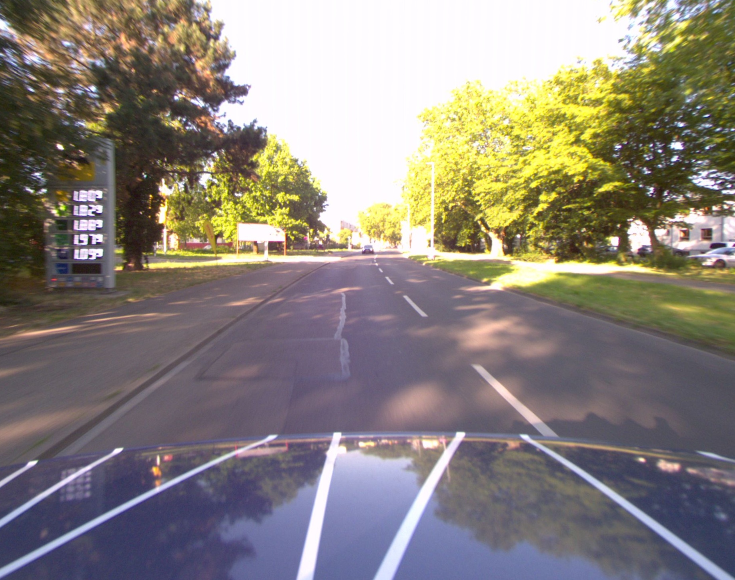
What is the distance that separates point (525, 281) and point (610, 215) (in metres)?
16.4

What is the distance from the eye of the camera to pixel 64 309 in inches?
309

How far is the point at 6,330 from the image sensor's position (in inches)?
240

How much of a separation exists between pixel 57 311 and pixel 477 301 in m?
9.92

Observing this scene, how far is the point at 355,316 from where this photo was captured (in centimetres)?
835

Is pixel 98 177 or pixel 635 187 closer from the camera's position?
pixel 98 177

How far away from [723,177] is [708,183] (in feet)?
21.8

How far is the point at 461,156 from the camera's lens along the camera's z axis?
33.0 meters

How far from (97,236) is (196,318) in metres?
4.13

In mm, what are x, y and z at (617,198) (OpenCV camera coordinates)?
(17360, -6543, 26611)

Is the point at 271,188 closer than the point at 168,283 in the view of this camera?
No

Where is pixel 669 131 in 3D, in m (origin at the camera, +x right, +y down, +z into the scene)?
(19.28, -10.33, 24.23)

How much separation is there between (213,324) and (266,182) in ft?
93.9

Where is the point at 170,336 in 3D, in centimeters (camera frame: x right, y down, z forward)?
(-346, 81, 619)

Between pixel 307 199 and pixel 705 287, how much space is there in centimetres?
3930

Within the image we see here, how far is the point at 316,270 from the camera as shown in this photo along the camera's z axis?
71.3 feet

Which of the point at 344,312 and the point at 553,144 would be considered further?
the point at 553,144

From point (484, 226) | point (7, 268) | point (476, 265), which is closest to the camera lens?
point (7, 268)

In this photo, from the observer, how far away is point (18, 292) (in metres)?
9.57

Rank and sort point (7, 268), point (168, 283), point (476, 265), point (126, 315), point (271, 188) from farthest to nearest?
point (271, 188) > point (476, 265) > point (168, 283) > point (7, 268) > point (126, 315)

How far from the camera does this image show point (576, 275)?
1468 centimetres

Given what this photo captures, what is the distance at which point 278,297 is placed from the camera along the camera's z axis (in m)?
11.2

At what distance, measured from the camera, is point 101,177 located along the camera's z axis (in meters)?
8.70
